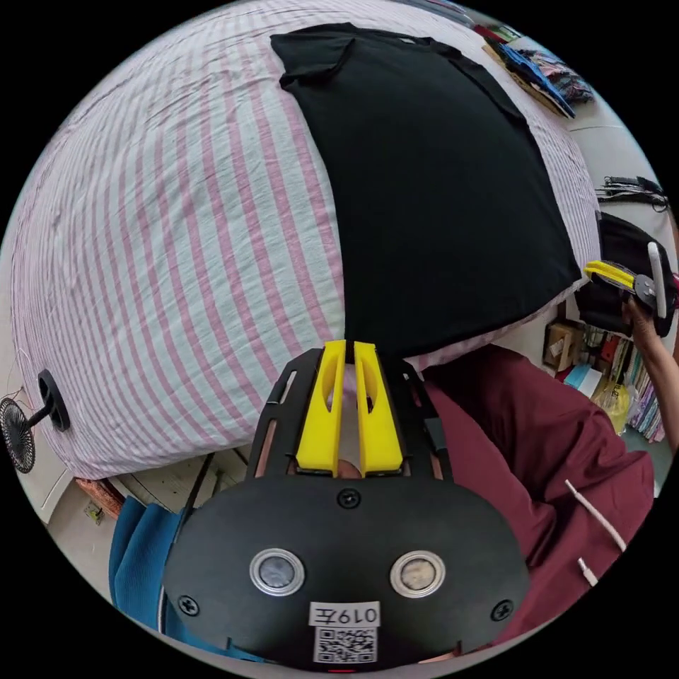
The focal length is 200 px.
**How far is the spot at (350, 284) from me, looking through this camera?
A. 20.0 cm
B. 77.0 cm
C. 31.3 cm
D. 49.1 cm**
A.

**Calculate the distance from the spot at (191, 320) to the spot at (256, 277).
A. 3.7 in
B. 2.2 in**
A.

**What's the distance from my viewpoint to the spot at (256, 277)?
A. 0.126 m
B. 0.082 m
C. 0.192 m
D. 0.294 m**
C.

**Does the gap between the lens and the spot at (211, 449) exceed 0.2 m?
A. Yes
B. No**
A.

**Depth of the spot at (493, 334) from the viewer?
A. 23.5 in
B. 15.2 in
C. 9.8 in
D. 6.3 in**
C.

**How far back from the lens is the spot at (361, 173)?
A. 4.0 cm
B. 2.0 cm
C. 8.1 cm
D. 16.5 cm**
D.

